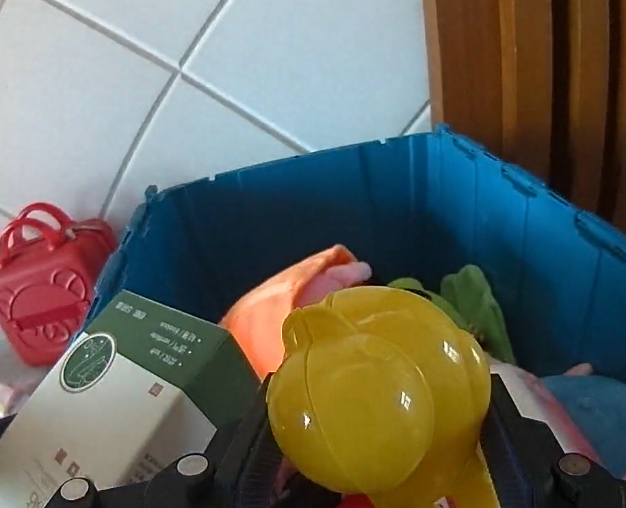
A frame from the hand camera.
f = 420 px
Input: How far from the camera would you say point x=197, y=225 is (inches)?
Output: Looks like 21.6 inches.
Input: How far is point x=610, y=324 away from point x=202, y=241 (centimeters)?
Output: Around 48.2 centimeters, point to point.
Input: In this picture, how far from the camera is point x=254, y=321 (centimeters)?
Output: Somewhere near 26.6 centimeters.
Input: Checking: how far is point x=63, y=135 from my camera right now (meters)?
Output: Looks like 0.677 meters.
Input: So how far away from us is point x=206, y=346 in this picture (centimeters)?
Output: I'd estimate 14.5 centimeters.
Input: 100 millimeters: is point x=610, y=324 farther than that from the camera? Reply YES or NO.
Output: YES
